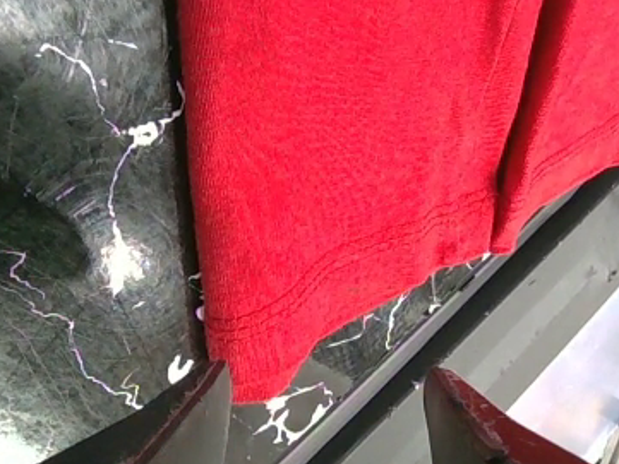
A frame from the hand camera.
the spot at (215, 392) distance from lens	12.9 centimeters
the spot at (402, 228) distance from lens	21.2 centimeters
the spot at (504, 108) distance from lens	22.0 centimeters
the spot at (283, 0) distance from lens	14.5 centimeters
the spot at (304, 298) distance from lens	18.9 centimeters
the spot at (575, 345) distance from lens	44.0 centimeters
